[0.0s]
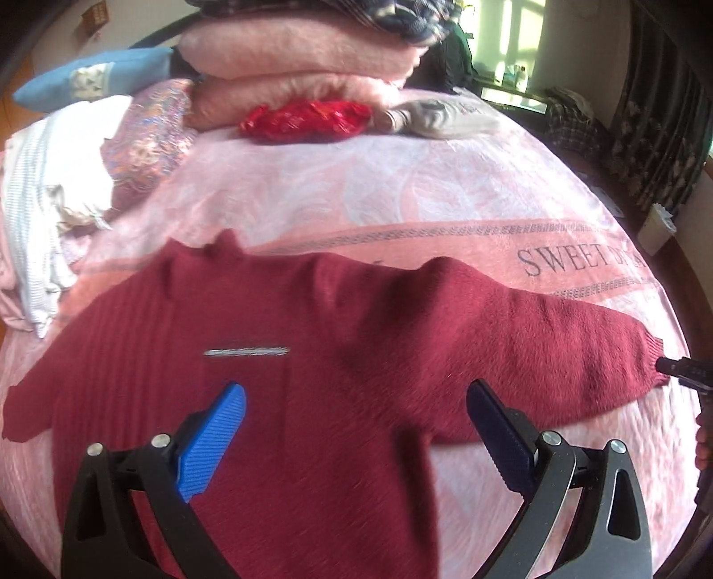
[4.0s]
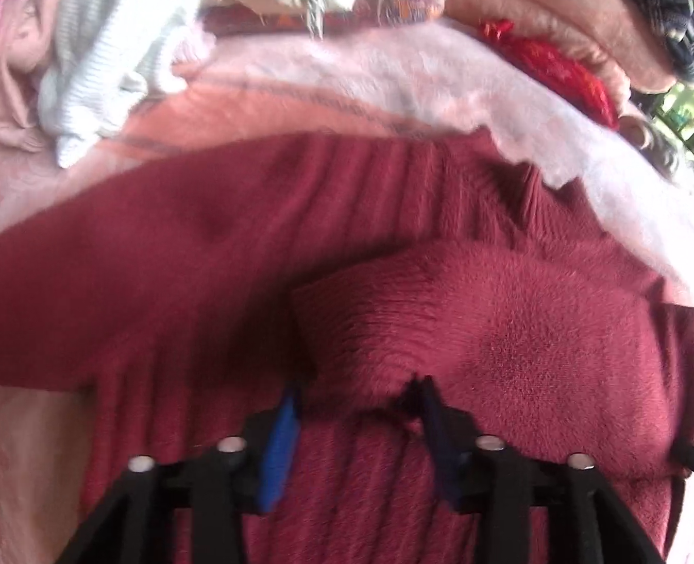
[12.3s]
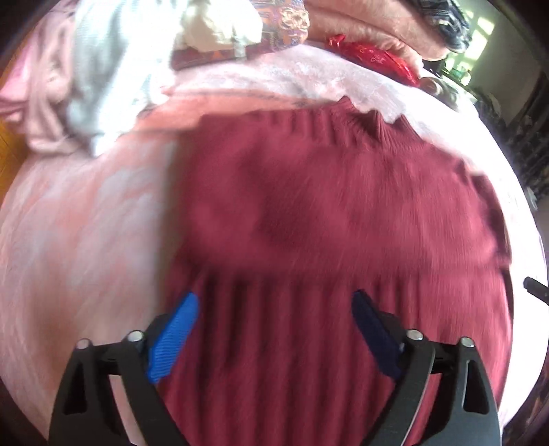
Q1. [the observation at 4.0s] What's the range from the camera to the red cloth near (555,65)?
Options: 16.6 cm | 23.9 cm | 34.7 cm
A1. 34.7 cm

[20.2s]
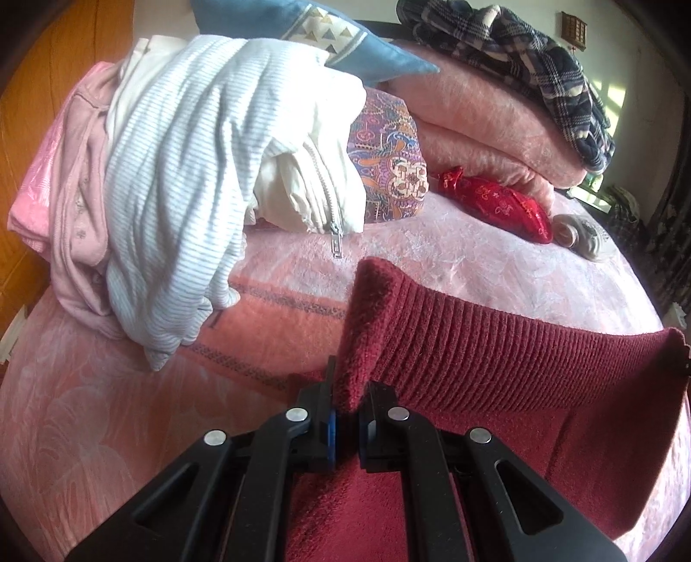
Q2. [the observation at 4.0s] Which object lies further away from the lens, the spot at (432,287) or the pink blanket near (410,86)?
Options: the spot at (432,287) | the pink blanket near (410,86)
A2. the pink blanket near (410,86)

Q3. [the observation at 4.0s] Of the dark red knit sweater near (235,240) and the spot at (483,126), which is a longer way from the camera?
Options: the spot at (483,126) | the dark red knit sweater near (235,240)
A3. the spot at (483,126)

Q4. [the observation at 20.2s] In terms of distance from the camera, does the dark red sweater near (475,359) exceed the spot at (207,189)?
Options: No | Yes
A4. No

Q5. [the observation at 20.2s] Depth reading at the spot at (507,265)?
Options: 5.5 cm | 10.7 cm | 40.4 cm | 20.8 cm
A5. 40.4 cm

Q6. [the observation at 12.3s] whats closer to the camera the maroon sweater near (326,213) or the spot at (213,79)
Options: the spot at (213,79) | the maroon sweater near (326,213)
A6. the maroon sweater near (326,213)

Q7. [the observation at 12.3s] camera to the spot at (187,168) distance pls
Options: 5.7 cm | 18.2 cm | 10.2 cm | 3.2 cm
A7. 18.2 cm

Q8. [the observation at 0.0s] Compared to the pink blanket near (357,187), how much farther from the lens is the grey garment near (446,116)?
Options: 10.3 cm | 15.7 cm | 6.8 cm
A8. 6.8 cm

